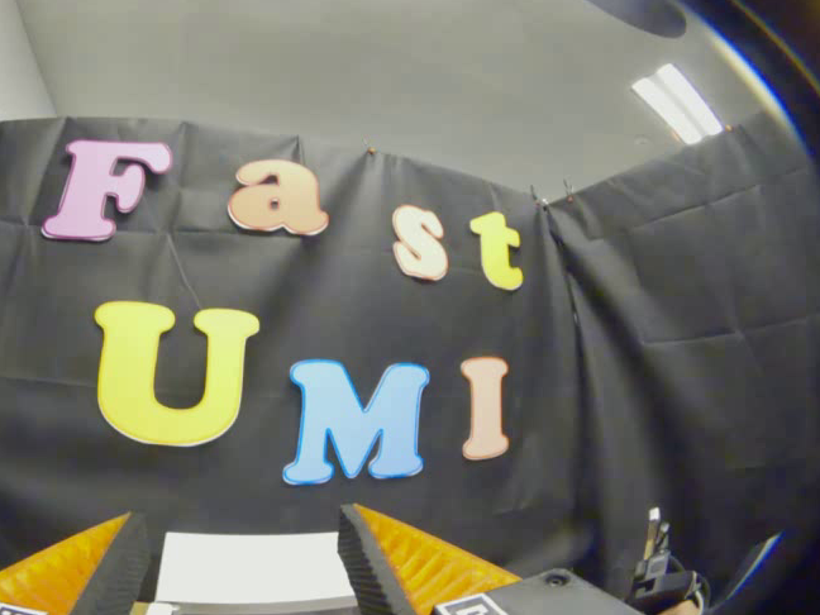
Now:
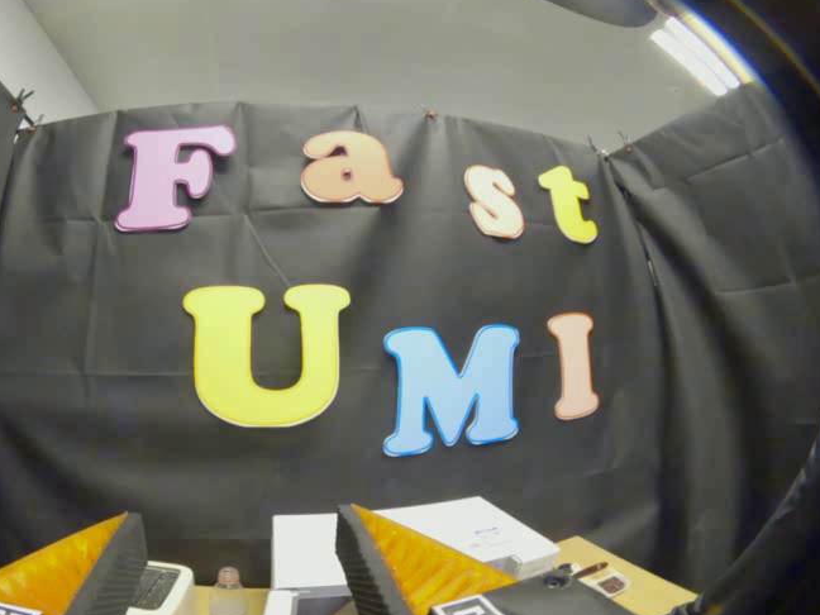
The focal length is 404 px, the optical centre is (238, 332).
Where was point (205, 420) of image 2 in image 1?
[104, 432]
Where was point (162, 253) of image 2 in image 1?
[82, 263]
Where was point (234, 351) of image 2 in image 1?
[139, 367]
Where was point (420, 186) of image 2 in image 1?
[348, 221]
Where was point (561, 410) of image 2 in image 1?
[468, 450]
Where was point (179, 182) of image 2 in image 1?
[109, 195]
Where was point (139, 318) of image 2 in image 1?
[52, 325]
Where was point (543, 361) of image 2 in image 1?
[452, 402]
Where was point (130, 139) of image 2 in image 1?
[72, 147]
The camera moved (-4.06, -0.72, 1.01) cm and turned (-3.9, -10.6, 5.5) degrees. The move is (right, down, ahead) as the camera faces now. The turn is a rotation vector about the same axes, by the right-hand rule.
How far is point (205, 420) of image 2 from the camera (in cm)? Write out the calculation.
In image 1: (104, 432)
Lens distortion: too large to triangulate
Depth by eye ≈ 80.9 cm
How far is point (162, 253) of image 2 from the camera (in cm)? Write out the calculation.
In image 1: (82, 263)
Lens distortion: too large to triangulate
Depth by eye ≈ 91.9 cm
